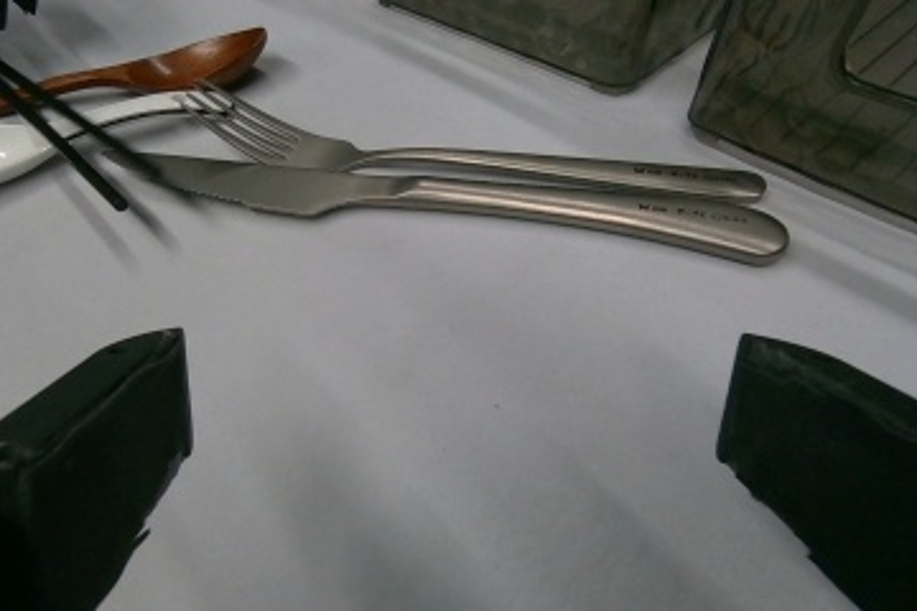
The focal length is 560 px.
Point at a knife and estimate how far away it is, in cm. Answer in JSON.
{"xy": [722, 230], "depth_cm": 15.1}
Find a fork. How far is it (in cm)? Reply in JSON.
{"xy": [271, 141], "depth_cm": 20.9}
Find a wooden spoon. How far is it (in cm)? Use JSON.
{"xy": [220, 57], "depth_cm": 23.2}
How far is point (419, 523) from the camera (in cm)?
11.8
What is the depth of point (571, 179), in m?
0.174
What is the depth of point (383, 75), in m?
0.235
